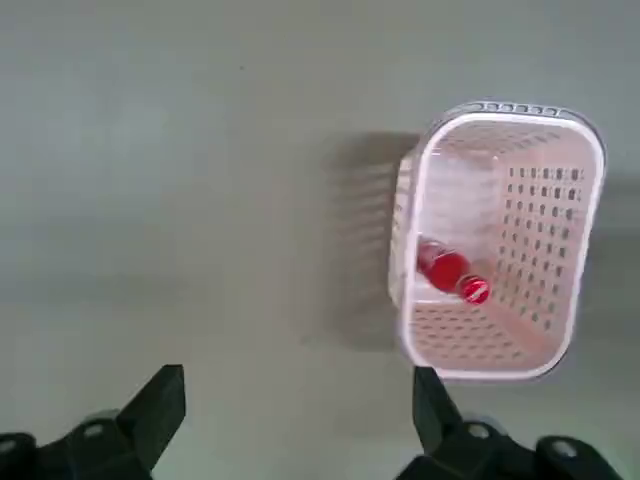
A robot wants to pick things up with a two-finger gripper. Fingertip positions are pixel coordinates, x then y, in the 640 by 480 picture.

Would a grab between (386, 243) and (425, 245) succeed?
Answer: Yes

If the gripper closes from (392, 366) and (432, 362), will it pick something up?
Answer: No

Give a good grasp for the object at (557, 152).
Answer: [[391, 241], [420, 243]]

